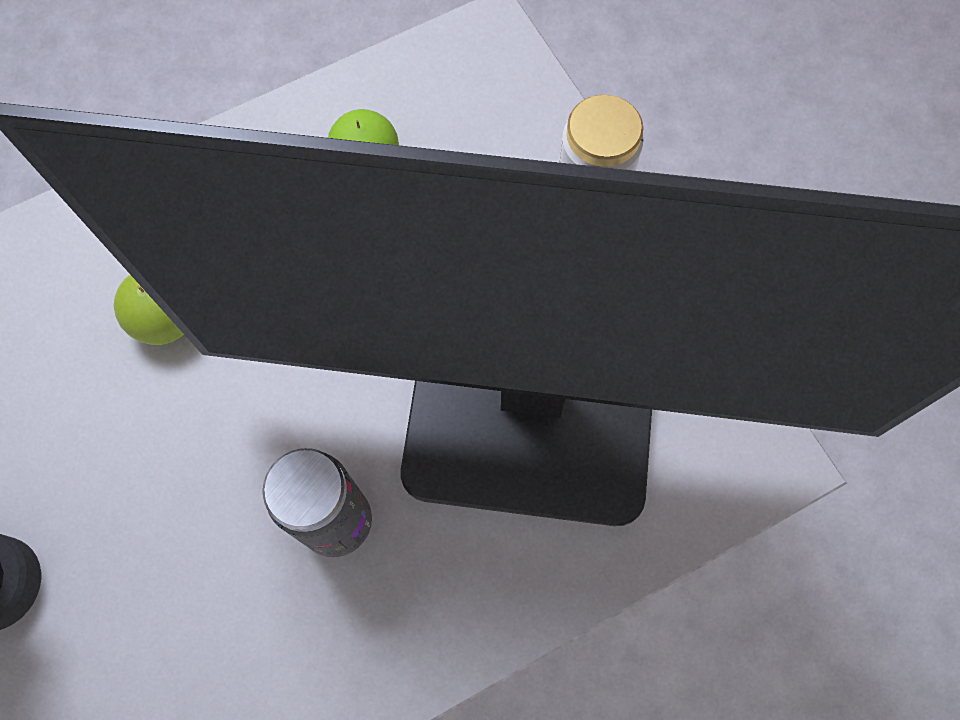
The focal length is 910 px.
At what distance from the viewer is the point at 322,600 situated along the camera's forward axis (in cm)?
78.7

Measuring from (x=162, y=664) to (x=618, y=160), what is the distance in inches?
22.80

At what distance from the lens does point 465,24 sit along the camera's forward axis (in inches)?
38.79

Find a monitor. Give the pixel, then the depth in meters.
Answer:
(521, 293), 0.548 meters

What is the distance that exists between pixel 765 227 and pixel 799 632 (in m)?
1.209

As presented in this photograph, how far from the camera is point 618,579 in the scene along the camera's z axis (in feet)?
2.592

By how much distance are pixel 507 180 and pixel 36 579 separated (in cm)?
59.9

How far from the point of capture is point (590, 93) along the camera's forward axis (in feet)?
5.938

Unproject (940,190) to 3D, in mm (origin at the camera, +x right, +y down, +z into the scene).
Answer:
(876, -322, 1728)

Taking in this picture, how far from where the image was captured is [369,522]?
31.09 inches

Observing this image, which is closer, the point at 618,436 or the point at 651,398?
the point at 651,398

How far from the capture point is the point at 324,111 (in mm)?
951

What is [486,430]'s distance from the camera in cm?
82.5

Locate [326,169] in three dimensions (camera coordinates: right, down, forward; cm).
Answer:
(-7.4, -9.2, 43.9)

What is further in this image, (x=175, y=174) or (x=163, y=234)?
(x=163, y=234)

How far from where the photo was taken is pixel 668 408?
0.727 m

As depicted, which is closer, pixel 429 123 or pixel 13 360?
pixel 13 360

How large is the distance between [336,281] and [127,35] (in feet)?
5.169
